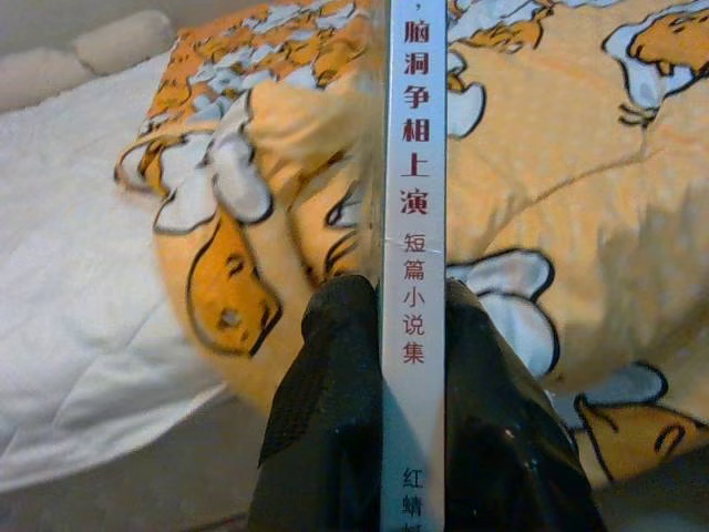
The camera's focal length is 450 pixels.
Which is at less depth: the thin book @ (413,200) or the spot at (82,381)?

the thin book @ (413,200)

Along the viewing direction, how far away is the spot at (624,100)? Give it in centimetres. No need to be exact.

48 cm

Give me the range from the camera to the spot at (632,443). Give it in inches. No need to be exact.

19 in

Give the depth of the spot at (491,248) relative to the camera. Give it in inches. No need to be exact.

16 in

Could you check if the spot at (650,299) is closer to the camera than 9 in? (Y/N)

N

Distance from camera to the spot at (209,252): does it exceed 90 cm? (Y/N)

N

